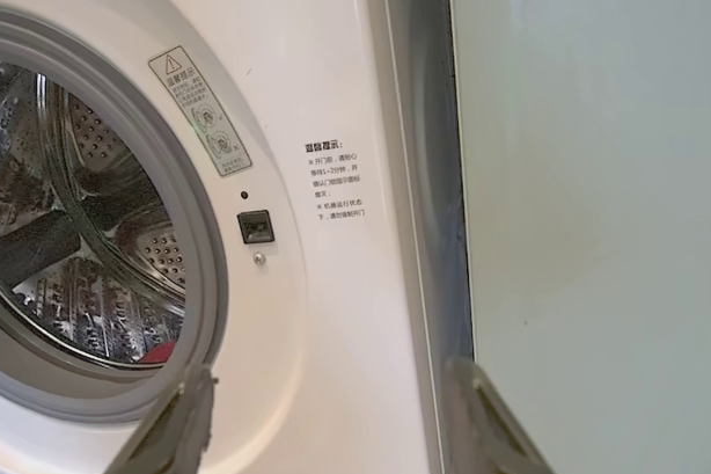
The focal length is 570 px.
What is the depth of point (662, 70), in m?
0.278
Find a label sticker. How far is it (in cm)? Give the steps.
Location: (171, 65)
Opposite edges: (164, 53), (241, 171)
Span in the image = √((241 - 164)² + (171 - 53)²) = 141 px
Physical span ≈ 8.3 cm
Depth = focal length × physical span / span in the image = 570 × 8.3 / 141 = 33.6 cm
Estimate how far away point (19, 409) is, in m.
0.537
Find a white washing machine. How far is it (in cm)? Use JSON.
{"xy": [228, 146], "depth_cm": 35.9}
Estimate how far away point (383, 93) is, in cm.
30.8
